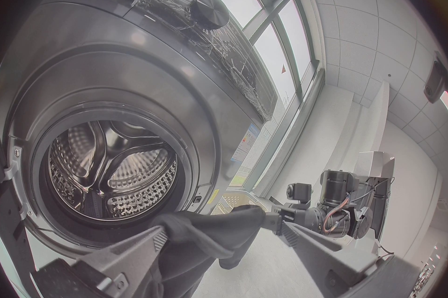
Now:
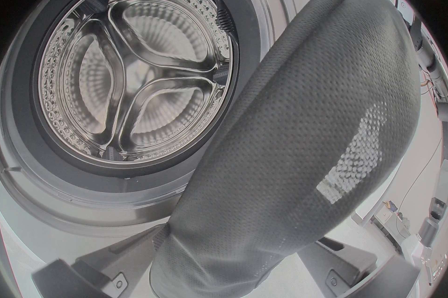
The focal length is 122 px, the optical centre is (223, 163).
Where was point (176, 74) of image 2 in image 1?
[144, 142]
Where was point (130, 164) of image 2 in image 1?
[110, 221]
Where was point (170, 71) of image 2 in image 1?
[140, 140]
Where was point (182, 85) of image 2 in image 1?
[150, 149]
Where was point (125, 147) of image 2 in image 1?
[103, 189]
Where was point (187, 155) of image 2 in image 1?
[147, 217]
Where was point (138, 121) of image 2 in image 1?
[115, 173]
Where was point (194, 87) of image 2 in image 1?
[159, 149]
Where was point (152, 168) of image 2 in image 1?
[126, 224]
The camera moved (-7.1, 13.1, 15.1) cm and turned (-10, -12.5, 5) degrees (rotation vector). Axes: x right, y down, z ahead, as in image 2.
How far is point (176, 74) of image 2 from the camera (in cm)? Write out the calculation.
Match in image 1: (144, 142)
Lens distortion: too large to triangulate
Depth ≈ 29.7 cm
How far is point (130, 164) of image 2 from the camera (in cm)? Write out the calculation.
Match in image 1: (110, 221)
Lens distortion: too large to triangulate
Depth ≈ 17.8 cm
